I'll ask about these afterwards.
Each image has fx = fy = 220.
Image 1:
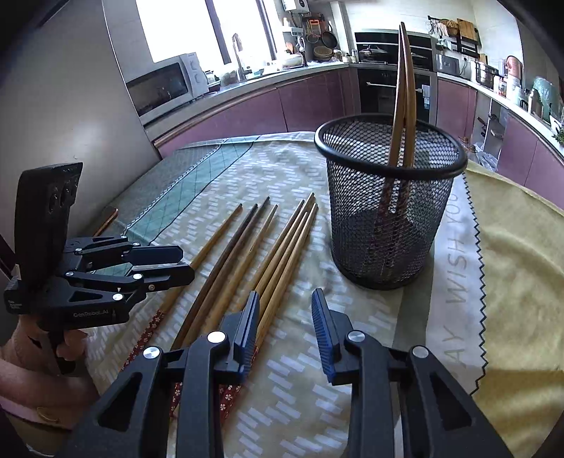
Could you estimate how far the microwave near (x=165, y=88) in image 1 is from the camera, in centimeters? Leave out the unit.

61.4

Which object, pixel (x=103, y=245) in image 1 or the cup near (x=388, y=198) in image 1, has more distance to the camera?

pixel (x=103, y=245) in image 1

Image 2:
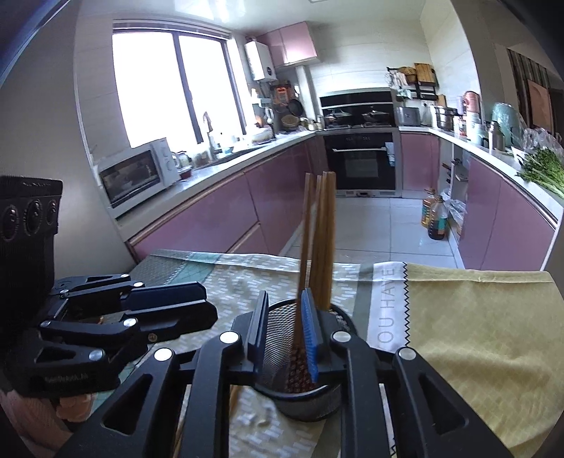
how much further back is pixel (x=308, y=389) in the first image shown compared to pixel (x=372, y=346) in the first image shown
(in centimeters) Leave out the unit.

3.7

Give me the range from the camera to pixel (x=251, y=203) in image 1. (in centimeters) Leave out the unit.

24.0

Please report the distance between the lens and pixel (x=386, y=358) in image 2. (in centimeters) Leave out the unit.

6.5

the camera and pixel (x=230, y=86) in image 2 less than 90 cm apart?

no

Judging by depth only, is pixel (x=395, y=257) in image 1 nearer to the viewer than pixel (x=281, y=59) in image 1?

yes

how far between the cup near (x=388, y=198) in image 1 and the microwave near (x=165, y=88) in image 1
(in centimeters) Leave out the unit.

96.4

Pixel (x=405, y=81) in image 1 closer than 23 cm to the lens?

yes

